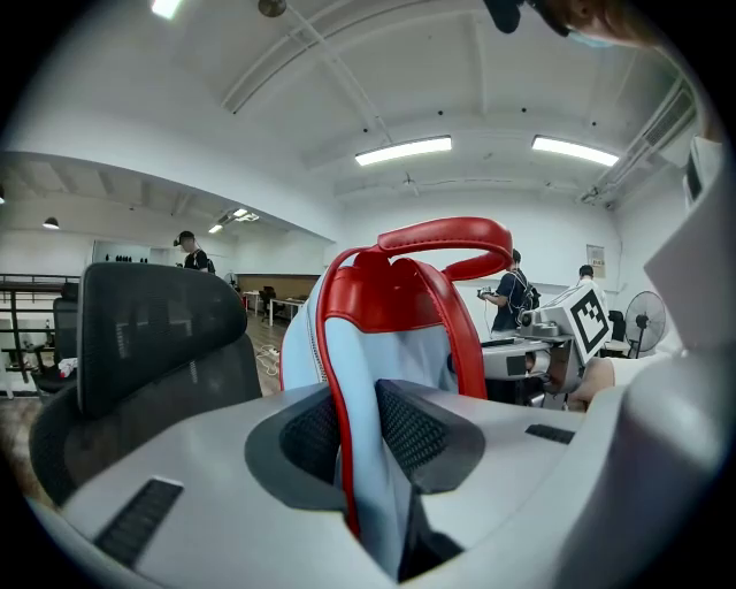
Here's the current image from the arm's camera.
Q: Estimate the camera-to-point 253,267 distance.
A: 5.47 m
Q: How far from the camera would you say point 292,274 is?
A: 4.68 m
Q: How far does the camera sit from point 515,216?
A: 2.43 m
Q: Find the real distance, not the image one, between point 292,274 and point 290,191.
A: 2.55 m
